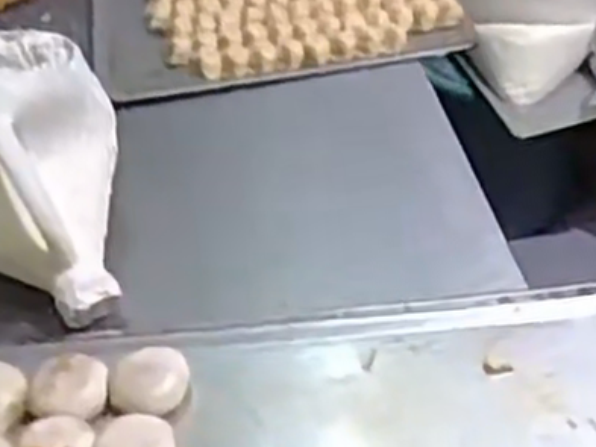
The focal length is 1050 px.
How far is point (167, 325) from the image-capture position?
0.764 metres

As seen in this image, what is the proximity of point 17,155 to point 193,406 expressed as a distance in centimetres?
20.9

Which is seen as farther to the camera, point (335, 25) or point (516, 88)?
point (516, 88)

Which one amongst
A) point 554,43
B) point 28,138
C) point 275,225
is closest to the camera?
point 28,138

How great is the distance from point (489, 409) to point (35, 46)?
46.1cm

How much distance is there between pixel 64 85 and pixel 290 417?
0.931 ft

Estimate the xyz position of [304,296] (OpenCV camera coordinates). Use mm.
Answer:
(5, 54, 782)

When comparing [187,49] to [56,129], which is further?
[187,49]

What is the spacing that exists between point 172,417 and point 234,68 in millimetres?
380

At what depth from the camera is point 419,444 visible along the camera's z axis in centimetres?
65.9

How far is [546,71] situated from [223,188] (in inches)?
38.74

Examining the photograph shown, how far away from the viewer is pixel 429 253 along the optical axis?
827 mm

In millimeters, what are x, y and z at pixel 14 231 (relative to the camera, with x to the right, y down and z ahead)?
(-194, 6, 745)

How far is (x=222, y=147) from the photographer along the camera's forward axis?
91.3cm

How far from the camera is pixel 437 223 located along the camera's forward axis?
2.778 feet

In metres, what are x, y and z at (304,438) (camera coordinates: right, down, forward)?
(0.004, 0.139, 0.673)

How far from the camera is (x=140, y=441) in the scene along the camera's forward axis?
0.659m

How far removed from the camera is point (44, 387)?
0.688 m

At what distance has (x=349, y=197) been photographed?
34.37 inches

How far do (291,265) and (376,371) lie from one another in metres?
0.148

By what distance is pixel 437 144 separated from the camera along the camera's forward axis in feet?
2.935

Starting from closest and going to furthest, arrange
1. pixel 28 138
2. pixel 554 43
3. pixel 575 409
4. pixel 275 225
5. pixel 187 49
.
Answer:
pixel 575 409, pixel 28 138, pixel 275 225, pixel 187 49, pixel 554 43

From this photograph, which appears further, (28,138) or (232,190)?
(232,190)
